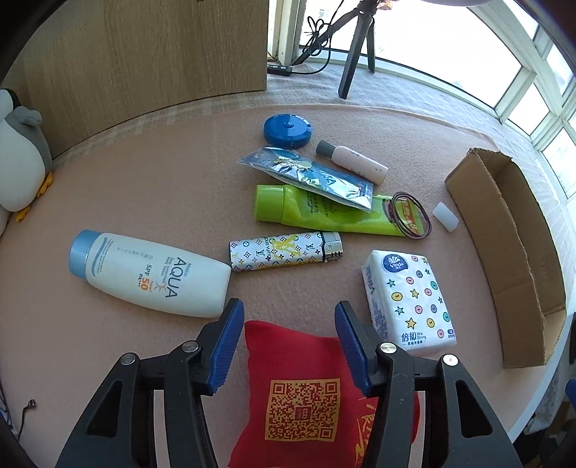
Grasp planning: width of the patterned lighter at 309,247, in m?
0.022 m wide.

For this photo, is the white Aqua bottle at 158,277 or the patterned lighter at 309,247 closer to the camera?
The white Aqua bottle sits closer.

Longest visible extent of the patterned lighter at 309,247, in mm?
I'd put the patterned lighter at 309,247 at 82 mm.

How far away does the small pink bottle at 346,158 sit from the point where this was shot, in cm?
Approximately 19.6 cm.

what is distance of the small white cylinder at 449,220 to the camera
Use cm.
Somewhere near 18.9 cm.

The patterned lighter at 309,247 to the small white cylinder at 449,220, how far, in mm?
About 159 mm.

